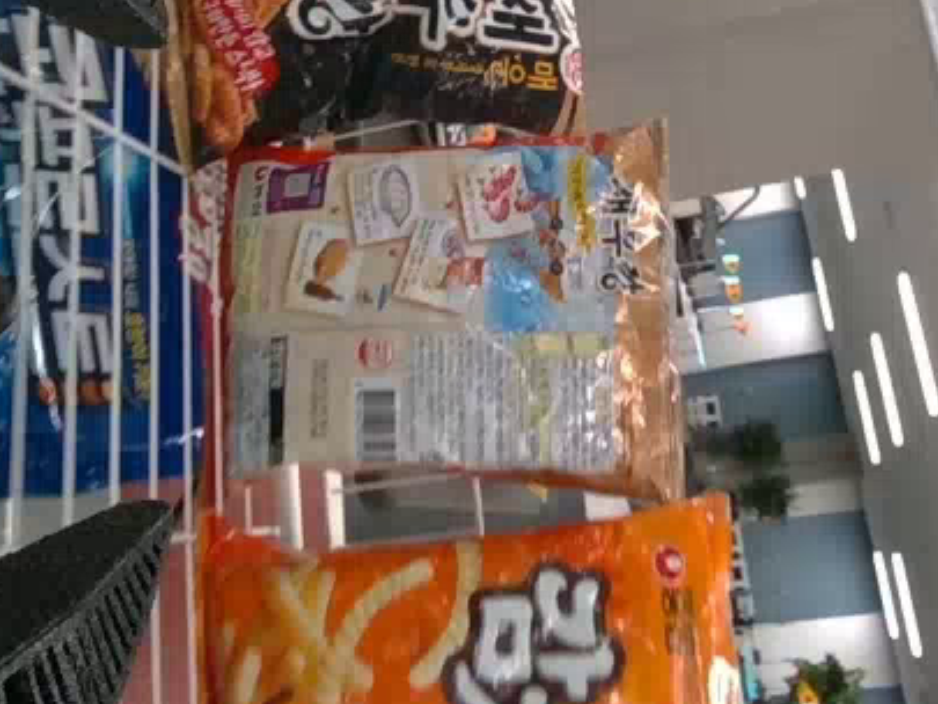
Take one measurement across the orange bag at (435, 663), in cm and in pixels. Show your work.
Real size ≈ 21.1 cm
Edge pixels: (209, 663), (735, 663)
Size in pixels = 735 - 209 = 526 px
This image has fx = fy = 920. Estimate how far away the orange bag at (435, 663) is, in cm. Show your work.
Depth = focal length * real size / size in pixels = 920 * 21.1 / 526 = 36.9 cm
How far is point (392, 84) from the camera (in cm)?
44.0
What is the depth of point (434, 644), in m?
0.353
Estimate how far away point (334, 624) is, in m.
0.355
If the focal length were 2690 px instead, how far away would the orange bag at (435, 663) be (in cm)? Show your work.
Depth = focal length * real size / size in pixels = 2690 * 21.1 / 526 = 107.9 cm
